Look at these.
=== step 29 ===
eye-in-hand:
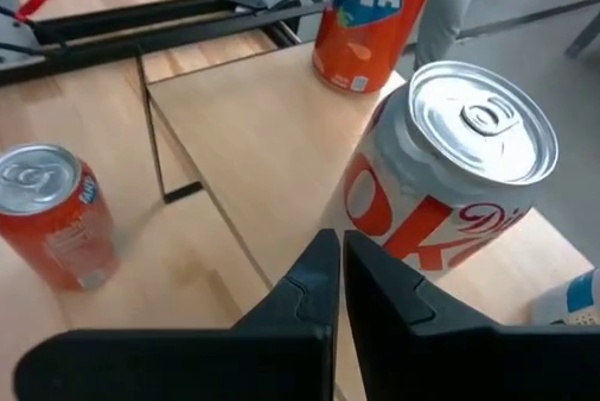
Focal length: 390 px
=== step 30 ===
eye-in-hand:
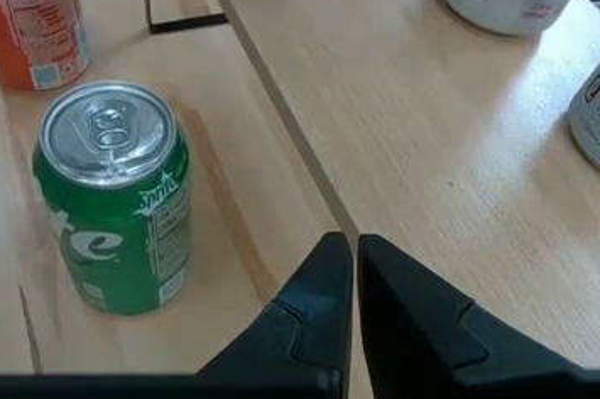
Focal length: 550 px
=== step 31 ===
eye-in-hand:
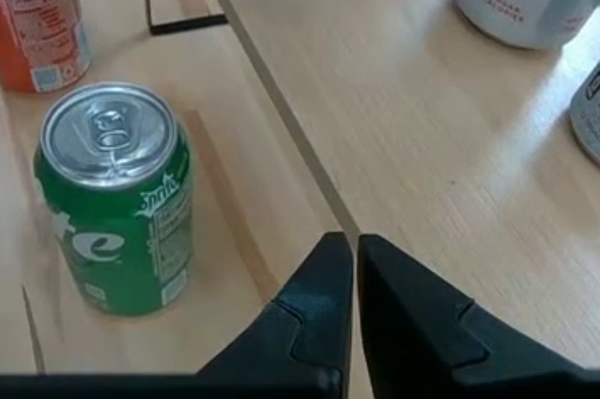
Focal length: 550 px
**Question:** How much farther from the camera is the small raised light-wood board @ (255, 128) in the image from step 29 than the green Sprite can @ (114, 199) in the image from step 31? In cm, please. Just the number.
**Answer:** 5.5

